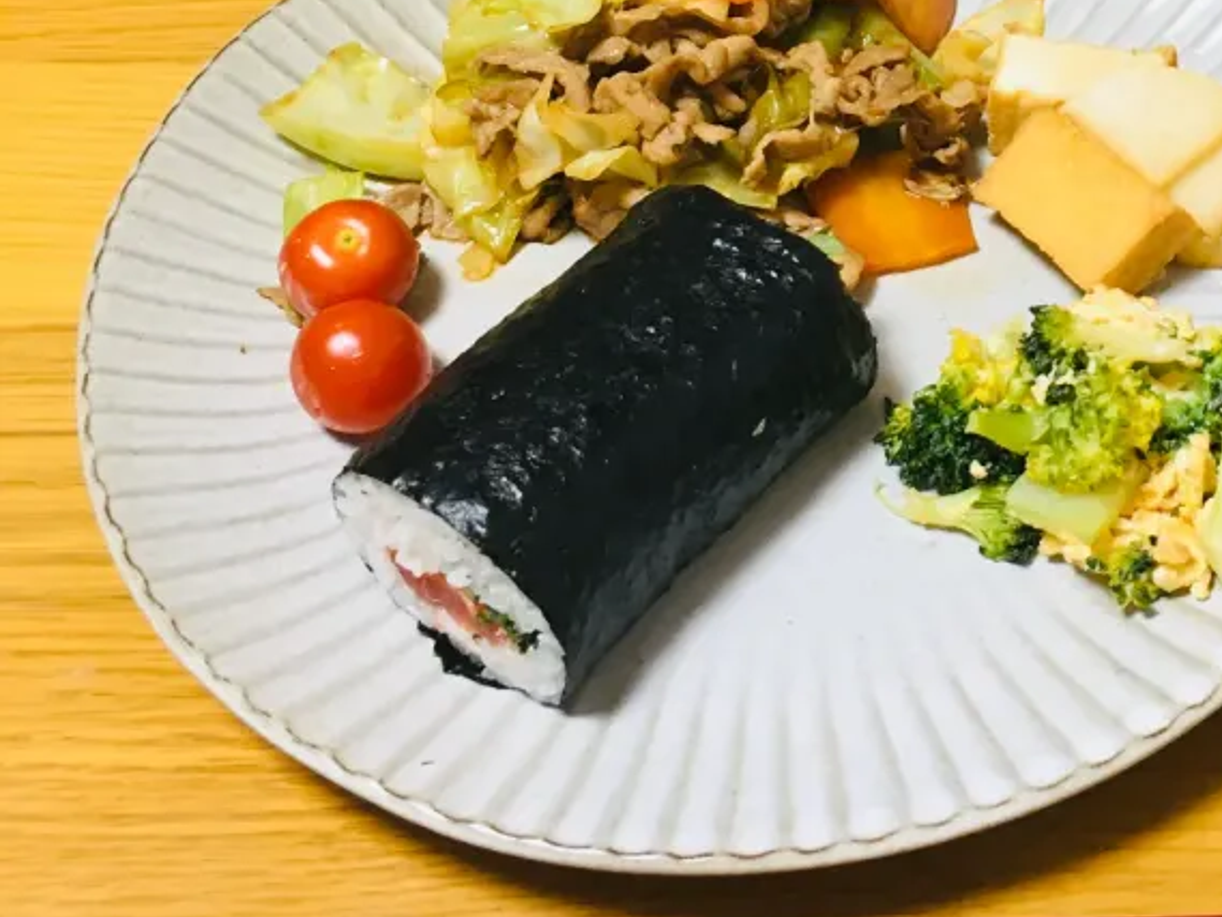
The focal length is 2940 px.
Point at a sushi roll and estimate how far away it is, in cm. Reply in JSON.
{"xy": [606, 439], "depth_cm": 53.7}
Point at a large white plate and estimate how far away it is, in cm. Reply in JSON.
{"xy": [821, 572], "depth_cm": 55.6}
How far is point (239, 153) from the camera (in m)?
0.61
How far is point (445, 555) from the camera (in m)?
0.53
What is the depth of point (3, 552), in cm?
57.0
